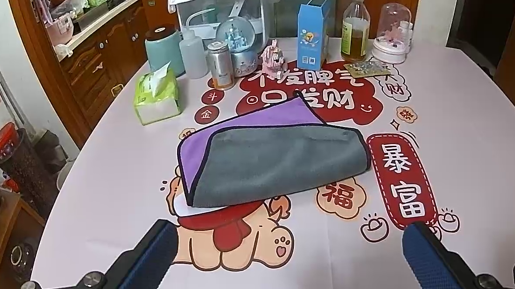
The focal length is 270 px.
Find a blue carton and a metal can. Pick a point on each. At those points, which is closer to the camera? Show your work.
Blue carton: pixel (311, 52), depth ≈ 64.8 cm
Metal can: pixel (219, 54), depth ≈ 57.3 cm
Comparison: 57.3 < 64.8
Answer: metal can
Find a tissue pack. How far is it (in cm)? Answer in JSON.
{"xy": [156, 100], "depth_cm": 52.7}
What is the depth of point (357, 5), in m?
0.61
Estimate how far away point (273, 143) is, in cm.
48.8
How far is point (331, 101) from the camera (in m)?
0.59
